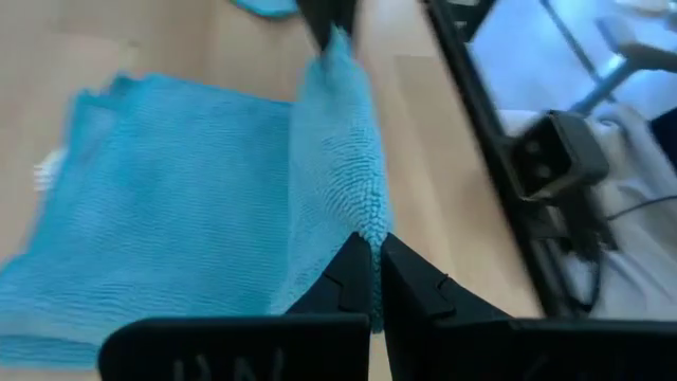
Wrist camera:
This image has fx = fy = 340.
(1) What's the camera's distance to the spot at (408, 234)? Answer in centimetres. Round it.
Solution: About 20 cm
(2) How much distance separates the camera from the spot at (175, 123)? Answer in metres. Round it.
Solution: About 0.20 m
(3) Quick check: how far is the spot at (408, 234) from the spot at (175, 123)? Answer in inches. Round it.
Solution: About 6 in
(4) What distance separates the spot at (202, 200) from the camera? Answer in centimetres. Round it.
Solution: About 18 cm
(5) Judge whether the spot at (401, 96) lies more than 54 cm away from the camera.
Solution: No
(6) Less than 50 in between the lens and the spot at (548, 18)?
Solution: No
